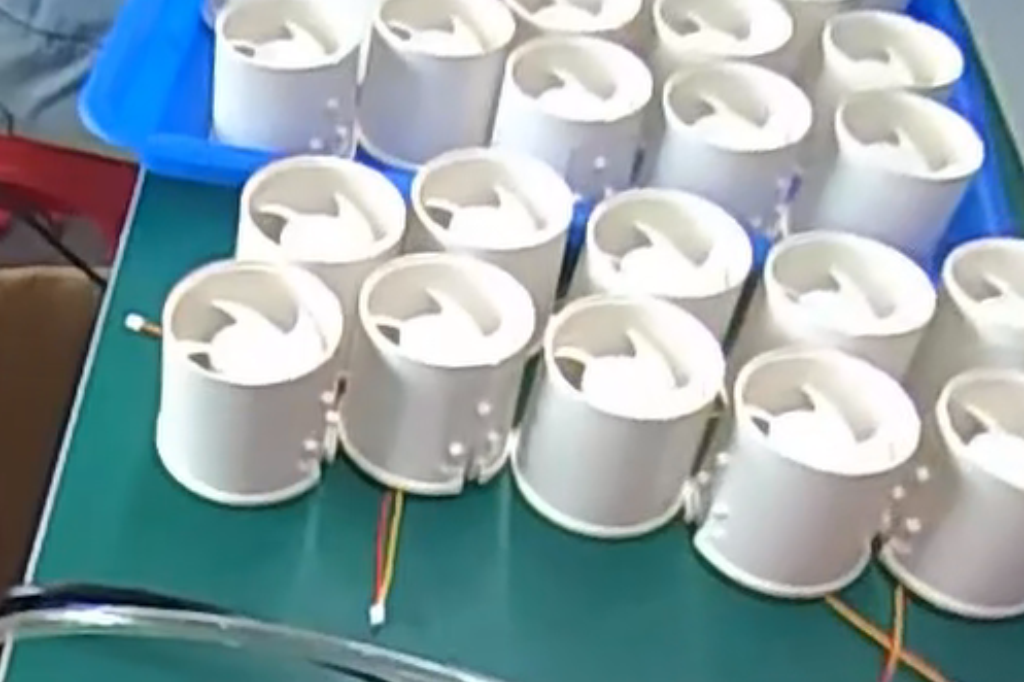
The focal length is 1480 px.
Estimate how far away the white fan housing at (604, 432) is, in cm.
44.9
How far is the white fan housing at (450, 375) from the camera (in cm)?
45.3
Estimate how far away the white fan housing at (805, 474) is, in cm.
43.7
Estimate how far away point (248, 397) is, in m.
0.419
